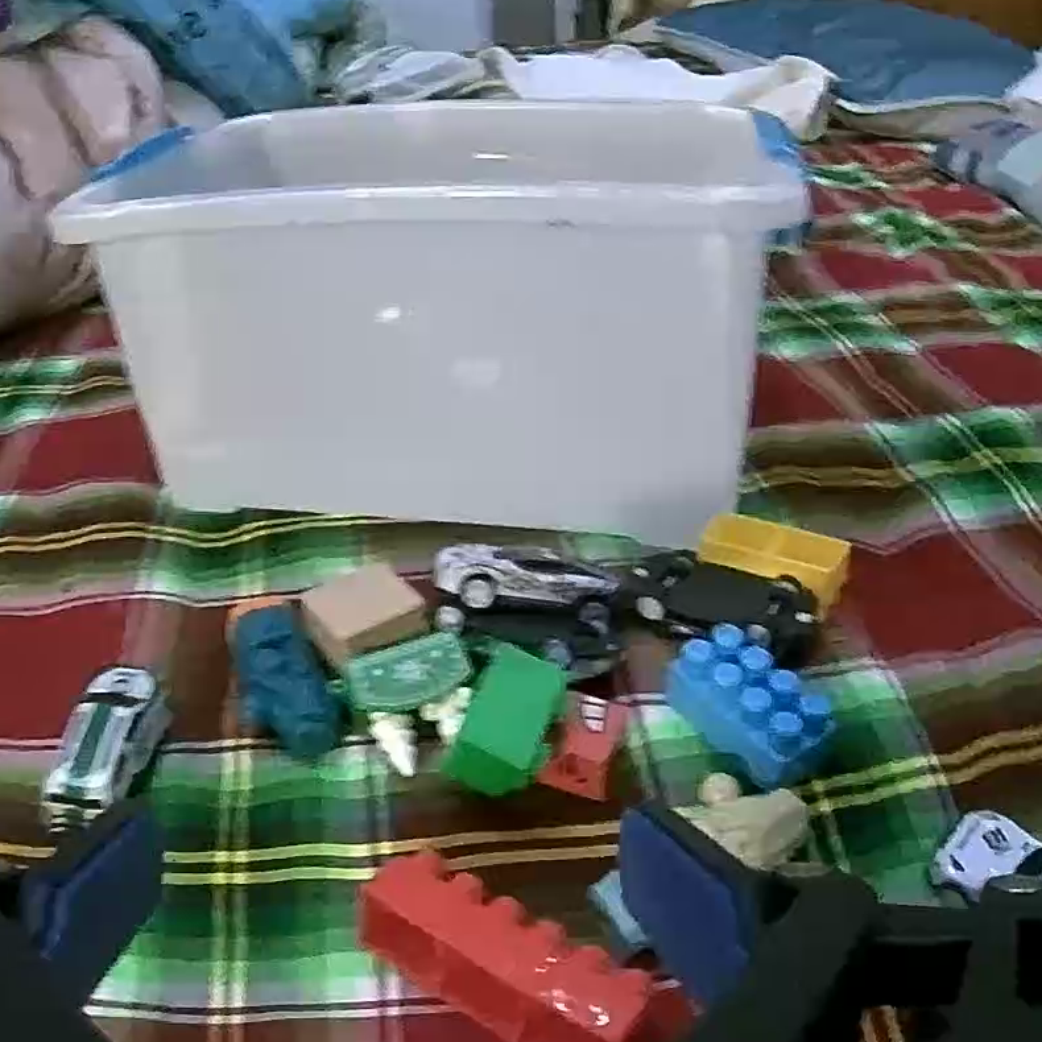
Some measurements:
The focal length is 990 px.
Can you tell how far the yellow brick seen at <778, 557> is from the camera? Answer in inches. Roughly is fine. Its depth is about 12 inches.
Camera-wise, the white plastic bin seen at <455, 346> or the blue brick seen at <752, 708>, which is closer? The blue brick, by the look of it.
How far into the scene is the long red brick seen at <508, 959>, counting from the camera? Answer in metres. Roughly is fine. 0.21 metres, roughly.
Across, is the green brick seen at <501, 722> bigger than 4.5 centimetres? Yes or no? no
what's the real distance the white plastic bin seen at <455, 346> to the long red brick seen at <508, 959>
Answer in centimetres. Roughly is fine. My estimate is 20 centimetres.
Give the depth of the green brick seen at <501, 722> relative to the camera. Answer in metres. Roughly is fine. Close to 0.25 metres.
